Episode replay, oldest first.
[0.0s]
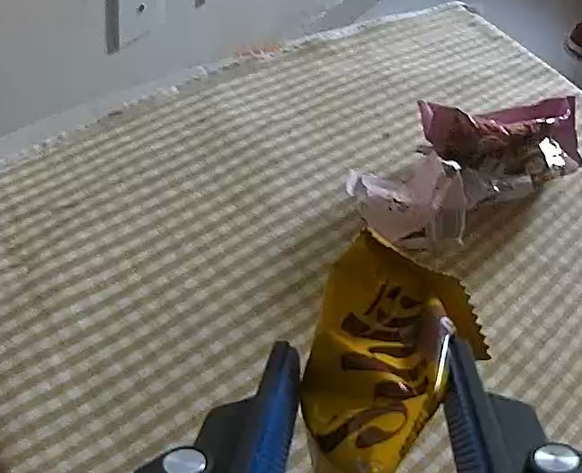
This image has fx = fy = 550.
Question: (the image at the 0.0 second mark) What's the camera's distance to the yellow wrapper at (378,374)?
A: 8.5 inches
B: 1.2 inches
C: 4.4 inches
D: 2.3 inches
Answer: C

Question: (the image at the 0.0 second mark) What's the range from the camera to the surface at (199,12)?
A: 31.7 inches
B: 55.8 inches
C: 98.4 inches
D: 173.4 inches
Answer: A

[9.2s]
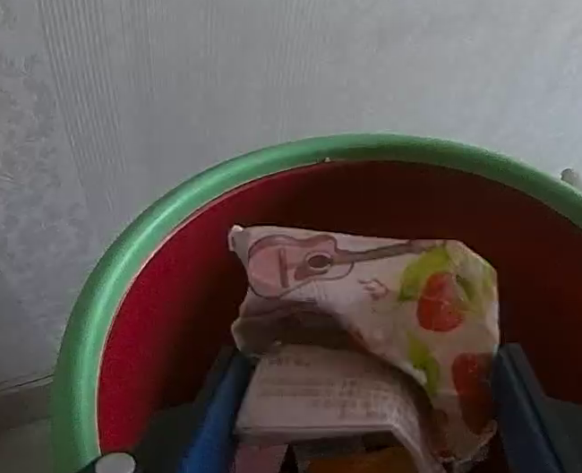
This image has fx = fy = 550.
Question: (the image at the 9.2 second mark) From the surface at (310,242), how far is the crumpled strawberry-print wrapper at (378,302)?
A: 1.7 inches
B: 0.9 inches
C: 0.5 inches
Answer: B

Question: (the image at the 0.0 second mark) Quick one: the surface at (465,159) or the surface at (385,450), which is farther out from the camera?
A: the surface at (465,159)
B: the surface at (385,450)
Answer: A

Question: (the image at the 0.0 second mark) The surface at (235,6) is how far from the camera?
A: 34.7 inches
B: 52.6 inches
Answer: A

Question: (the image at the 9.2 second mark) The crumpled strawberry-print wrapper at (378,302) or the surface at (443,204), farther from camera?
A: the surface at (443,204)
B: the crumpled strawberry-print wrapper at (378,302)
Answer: A

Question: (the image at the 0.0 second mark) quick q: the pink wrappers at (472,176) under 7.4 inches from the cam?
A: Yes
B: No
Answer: B

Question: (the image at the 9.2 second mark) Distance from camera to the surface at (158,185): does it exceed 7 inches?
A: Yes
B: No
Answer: A

